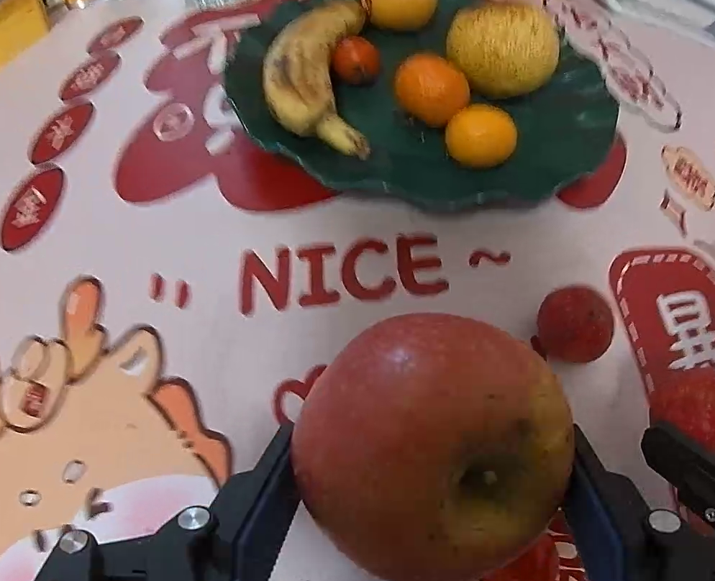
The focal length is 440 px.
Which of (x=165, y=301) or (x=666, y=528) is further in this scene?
(x=165, y=301)

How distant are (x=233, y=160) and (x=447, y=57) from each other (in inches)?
5.37

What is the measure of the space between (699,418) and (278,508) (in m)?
0.129

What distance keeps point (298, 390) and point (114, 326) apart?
0.091 m

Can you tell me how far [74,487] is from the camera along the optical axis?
0.474 feet

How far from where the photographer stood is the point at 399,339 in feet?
0.286

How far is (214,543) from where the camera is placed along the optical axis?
0.071 m

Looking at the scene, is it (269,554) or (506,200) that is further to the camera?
(506,200)

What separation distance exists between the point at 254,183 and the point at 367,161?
0.057 m

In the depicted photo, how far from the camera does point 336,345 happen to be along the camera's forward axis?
17.5 cm

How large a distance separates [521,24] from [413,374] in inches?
8.41

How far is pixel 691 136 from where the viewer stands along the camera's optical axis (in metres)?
0.253

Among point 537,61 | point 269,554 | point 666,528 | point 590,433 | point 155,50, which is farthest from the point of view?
point 155,50

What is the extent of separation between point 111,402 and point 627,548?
0.184 metres

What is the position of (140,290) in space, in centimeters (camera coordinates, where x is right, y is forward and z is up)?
(-10.0, 18.6, 0.2)

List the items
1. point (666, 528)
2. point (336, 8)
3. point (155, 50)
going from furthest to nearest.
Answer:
point (155, 50), point (336, 8), point (666, 528)

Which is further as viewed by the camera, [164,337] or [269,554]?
[164,337]

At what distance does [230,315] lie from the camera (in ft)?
0.592

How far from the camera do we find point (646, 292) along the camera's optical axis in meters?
0.188

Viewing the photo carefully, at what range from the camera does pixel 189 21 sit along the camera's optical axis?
30.2 centimetres

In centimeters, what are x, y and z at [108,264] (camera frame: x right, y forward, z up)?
(-12.2, 19.2, 1.4)

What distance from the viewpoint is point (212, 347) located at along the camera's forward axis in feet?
0.570

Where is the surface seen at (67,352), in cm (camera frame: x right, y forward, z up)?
(-13.5, 17.1, -2.5)
